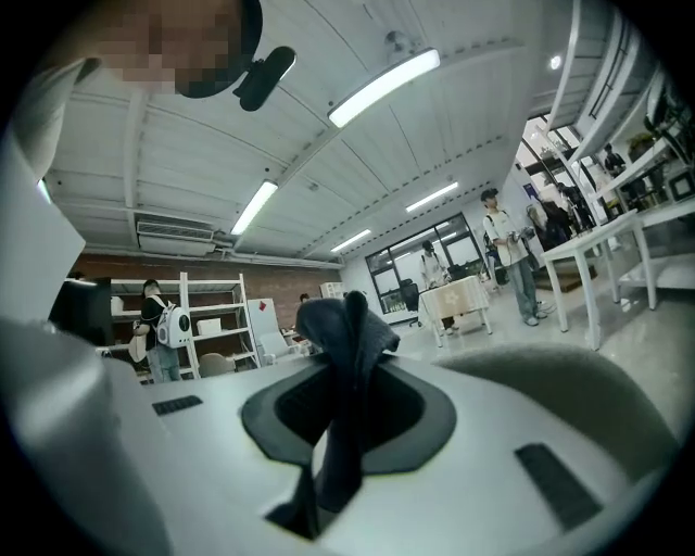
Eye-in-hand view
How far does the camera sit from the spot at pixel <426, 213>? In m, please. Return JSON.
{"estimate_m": 4.575}
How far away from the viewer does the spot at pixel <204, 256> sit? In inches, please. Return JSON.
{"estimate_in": 103.4}
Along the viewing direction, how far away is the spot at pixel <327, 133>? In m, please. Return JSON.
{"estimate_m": 1.569}
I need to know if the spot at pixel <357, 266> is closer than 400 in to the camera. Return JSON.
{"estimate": true}
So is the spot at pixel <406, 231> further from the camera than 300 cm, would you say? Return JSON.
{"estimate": true}
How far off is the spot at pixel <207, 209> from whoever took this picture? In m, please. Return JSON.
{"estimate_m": 2.028}
